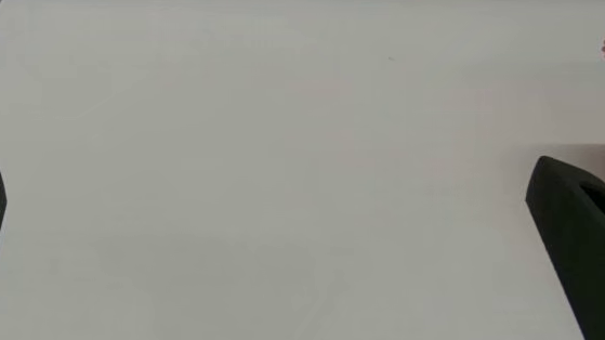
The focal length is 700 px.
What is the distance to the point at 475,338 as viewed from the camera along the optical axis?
37.4 cm

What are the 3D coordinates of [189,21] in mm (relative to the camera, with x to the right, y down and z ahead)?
(-103, -133, 629)

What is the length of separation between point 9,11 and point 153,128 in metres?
0.229

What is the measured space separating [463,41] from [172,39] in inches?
10.07

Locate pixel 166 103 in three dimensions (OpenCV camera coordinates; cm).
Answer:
(-10.3, -4.9, 52.0)

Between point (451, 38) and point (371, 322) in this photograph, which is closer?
point (371, 322)

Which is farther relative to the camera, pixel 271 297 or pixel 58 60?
pixel 58 60

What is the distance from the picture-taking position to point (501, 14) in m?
0.688

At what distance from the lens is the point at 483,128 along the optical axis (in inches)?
20.99

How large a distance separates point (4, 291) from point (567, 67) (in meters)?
0.484

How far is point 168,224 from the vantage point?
1.368ft

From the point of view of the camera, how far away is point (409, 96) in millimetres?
560

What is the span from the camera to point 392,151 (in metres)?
0.499

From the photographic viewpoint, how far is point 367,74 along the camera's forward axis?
0.581m

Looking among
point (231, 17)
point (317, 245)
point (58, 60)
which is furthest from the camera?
point (231, 17)

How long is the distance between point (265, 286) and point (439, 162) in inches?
6.70

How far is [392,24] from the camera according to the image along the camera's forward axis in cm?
65.3

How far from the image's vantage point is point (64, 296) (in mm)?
364

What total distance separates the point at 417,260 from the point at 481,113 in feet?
0.580

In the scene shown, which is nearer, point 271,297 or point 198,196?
point 271,297

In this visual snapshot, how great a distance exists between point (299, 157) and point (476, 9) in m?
0.307

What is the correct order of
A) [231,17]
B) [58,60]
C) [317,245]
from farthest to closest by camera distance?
[231,17]
[58,60]
[317,245]

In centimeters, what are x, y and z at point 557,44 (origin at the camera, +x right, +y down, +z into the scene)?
(22.2, -10.9, 64.9)
